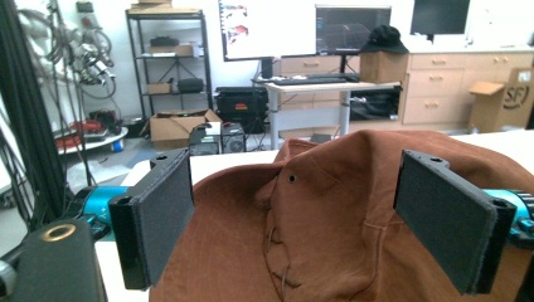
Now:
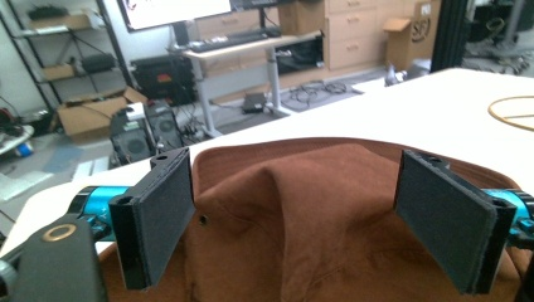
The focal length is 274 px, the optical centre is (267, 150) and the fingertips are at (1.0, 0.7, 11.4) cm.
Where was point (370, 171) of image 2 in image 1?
[456, 148]
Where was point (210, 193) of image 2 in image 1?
[306, 152]
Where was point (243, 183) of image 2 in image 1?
[339, 142]
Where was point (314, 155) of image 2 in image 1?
[403, 131]
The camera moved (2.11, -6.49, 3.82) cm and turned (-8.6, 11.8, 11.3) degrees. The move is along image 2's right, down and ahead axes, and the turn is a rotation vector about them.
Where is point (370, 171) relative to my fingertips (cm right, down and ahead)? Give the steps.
Same point in image 1: (456, 148)
Lens distortion: small
With the camera's turn undone = (456, 148) rotated by (8.6, -11.8, -11.3) degrees = (378, 80)
Disparity in y = 80 - 171 = -91 px
Pixels from centre = 80 - 150 = -70 px
Depth = (focal length * move down - pixels from centre * move ahead) / disparity = (274 * (-6.49) - (-70) * 3.82) / (-91) = (-1778.26 - (-267.4)) / (-91) = -1510.86 / (-91) = 16.6 cm
Right of the camera = (x - centre x) * depth / focal length = (370 - 267) * 16.6 / 274 = 6.2 cm
Down from the camera = (y - centre y) * depth / focal length = (171 - 150) * 16.6 / 274 = 1.3 cm
Offset = (right, down, depth) - fingertips = (6.2, 1.3, 16.6) - (1.0, 0.7, 11.4) = (5.2, 0.6, 5.2) cm
Would closing now pinch that exact spot? no
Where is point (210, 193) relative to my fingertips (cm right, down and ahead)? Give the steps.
Same point in image 1: (306, 152)
Lens distortion: small
With the camera's turn undone = (306, 152) rotated by (8.6, -11.8, -11.3) degrees = (245, 109)
Disparity in y = 109 - 193 = -84 px
Pixels from centre = 109 - 150 = -41 px
Depth = (focal length * move down - pixels from centre * move ahead) / disparity = (274 * (-6.49) - (-41) * 3.82) / (-84) = (-1778.26 - (-156.62)) / (-84) = -1621.64 / (-84) = 19.3 cm
Right of the camera = (x - centre x) * depth / focal length = (210 - 267) * 19.3 / 274 = -4.0 cm
Down from the camera = (y - centre y) * depth / focal length = (193 - 150) * 19.3 / 274 = 3.0 cm
Offset = (right, down, depth) - fingertips = (-4.0, 3.0, 19.3) - (1.0, 0.7, 11.4) = (-5.0, 2.3, 7.9) cm
Would closing now pinch that exact spot? no
